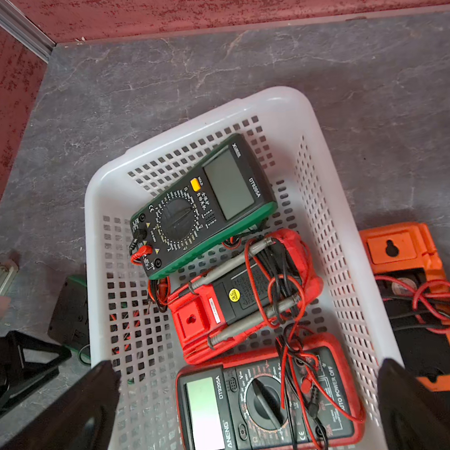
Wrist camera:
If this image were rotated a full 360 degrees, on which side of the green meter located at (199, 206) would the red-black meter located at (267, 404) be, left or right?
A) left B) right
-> B) right
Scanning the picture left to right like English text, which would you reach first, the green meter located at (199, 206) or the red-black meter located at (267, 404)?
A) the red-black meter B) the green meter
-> B) the green meter
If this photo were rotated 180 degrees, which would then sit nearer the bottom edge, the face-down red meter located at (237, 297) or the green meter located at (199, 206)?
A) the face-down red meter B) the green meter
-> B) the green meter
